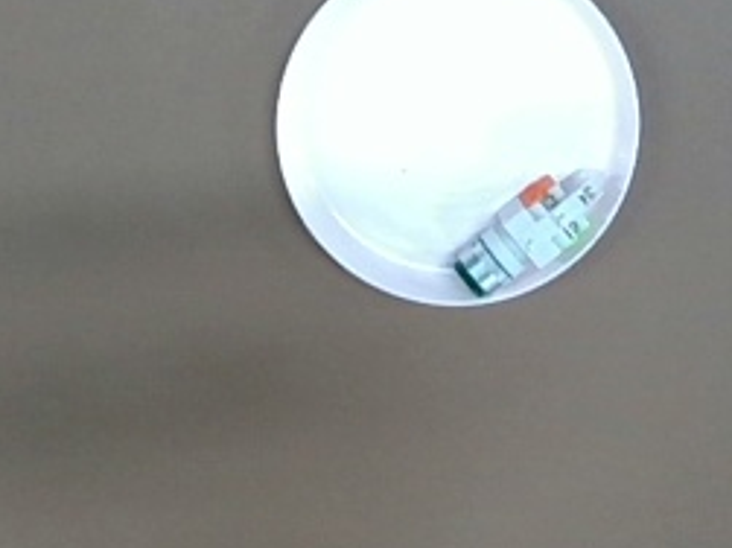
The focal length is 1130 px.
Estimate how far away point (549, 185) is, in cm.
58.0
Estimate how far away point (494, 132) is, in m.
0.591
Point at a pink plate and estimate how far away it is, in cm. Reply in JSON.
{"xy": [459, 126], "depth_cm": 59.2}
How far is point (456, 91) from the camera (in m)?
0.589
